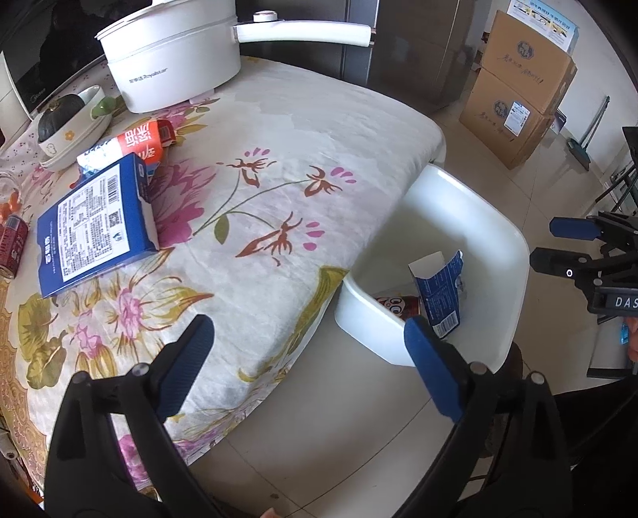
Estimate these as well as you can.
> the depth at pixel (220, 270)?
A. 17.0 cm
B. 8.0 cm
A
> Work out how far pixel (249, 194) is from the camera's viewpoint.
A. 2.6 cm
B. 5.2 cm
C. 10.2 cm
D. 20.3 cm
D
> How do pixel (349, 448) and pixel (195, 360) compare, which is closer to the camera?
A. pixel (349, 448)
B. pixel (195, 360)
B
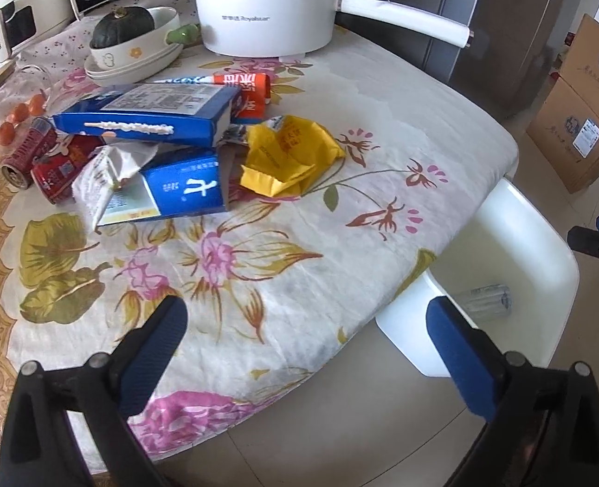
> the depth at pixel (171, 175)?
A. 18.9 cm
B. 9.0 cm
A
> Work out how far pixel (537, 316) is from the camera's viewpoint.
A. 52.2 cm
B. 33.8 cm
B
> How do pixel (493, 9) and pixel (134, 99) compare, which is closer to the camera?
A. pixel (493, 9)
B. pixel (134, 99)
B
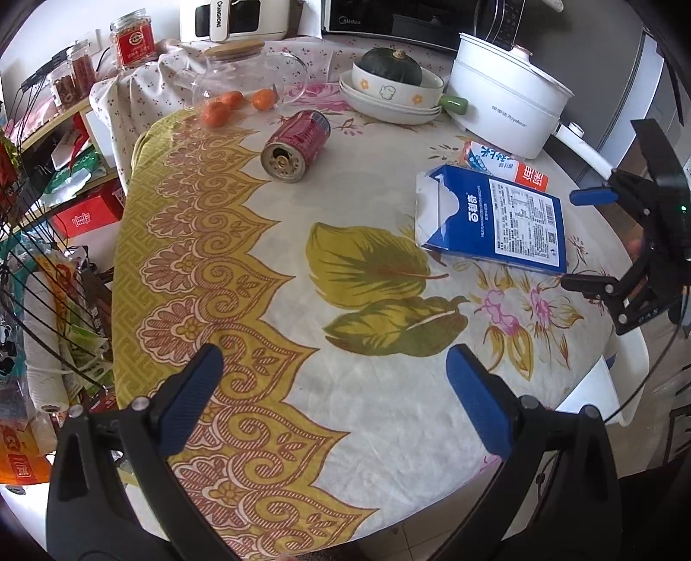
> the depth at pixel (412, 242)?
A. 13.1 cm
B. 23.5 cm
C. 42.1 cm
B
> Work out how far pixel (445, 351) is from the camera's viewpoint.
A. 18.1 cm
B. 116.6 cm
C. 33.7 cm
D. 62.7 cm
A
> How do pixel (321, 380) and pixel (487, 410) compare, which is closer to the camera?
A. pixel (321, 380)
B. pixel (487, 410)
B
